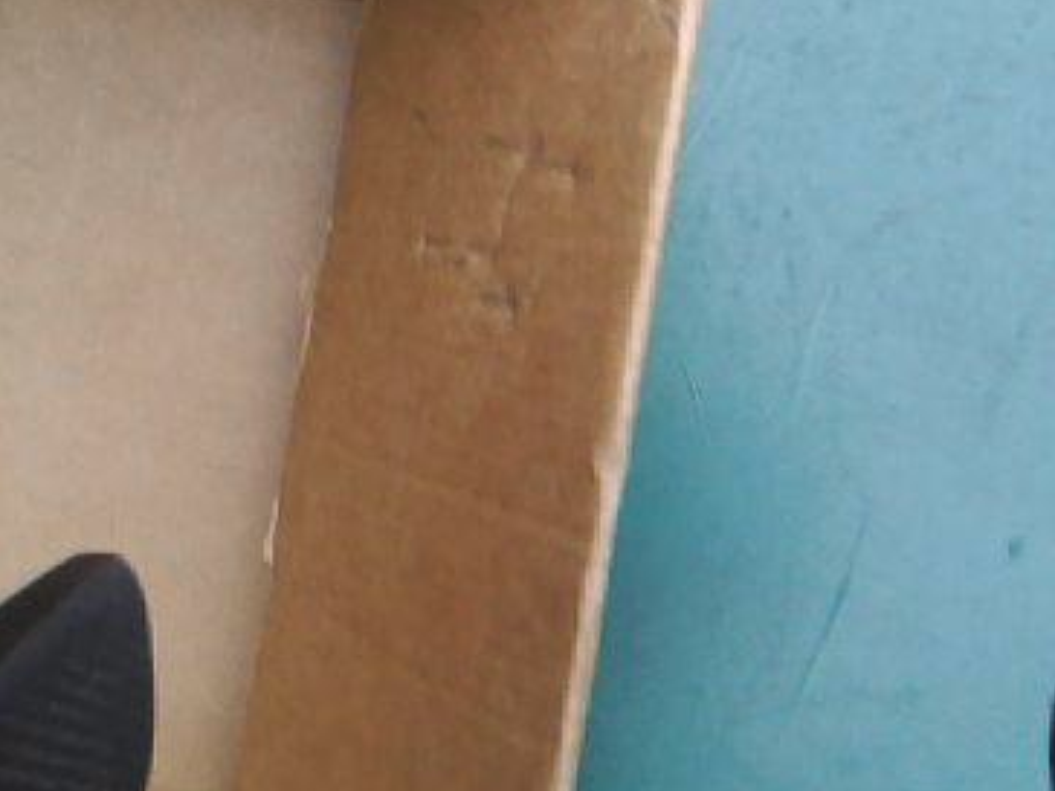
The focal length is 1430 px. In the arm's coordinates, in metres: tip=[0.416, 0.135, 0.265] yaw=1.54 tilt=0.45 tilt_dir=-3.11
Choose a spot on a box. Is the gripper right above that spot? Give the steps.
Box: pixel (160, 157)
Where the gripper would land: (612, 566)
Gap right in the picture ~ -0.098 m
Gap up in the picture ~ 0.073 m
Picture right, in the arm's axes = (cos(yaw), sin(yaw)) = (cos(1.54), sin(1.54)) = (0.031, 1.000)
Picture up, in the arm's axes = (-sin(yaw), cos(yaw)) = (-1.000, 0.031)
Move = gap right * picture right + gap up * picture up = -0.098 * (0.031, 1.000) + 0.073 * (-1.000, 0.031) = (-0.076, -0.096) m
Target = tip + move = (0.416, 0.135) + (-0.076, -0.096) = (0.340, 0.039) m
Distance to move = sqrt((-0.076)**2 + (-0.096)**2) = 0.122 m
Lined up (within 0.02 m)? 0.122 >= 0.02, so no
